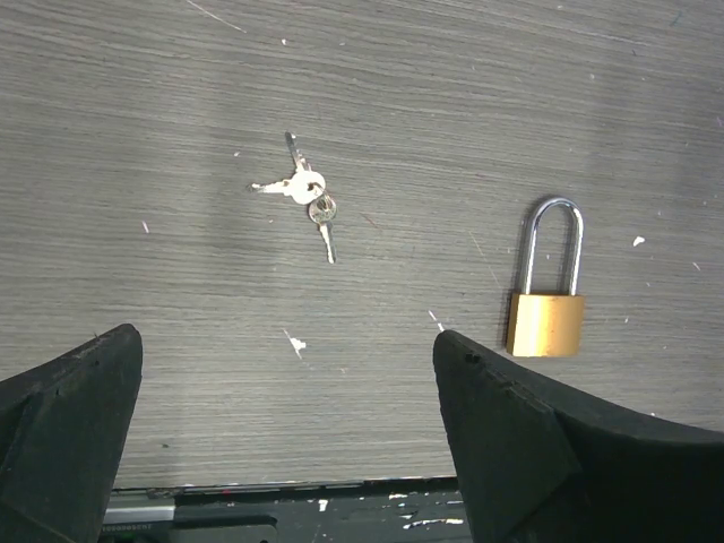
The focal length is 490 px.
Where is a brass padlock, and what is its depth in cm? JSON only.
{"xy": [545, 313], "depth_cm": 34.6}
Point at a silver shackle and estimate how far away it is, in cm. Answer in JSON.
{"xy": [559, 200], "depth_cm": 34.9}
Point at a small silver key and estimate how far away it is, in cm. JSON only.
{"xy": [322, 208], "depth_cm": 31.2}
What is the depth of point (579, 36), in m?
0.336
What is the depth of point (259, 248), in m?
0.307
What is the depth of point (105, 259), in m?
0.287
